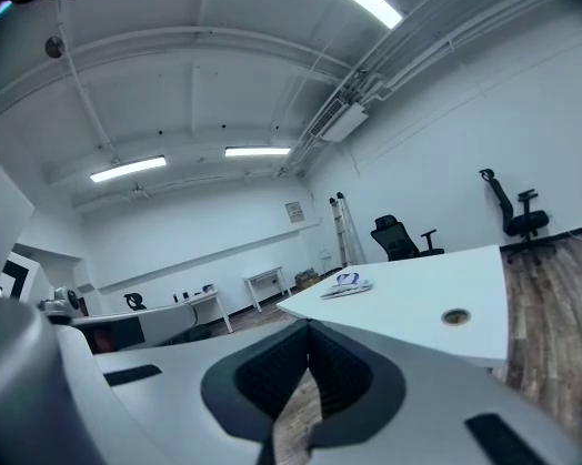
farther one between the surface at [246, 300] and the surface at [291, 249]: surface at [291, 249]
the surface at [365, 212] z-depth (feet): 10.4
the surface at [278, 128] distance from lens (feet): 10.0
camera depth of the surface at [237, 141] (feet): 8.9
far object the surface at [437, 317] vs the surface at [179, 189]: surface at [179, 189]
